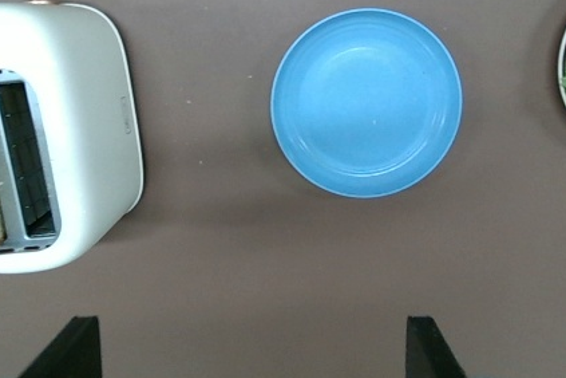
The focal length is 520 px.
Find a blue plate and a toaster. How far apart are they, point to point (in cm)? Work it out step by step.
Blue plate: pixel (368, 87), depth ≈ 55.3 cm
Toaster: pixel (40, 65), depth ≈ 40.0 cm
Offset in the image plane ≈ 27.7 cm
Depth offset = 55.3 - 40.0 = 15.3 cm
Distance = √(offset in the image plane² + depth offset²) = √(27.7² + 15.3²) = 31.6 cm
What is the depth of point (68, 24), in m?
0.442
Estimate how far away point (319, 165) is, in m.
0.565
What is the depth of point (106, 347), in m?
0.628
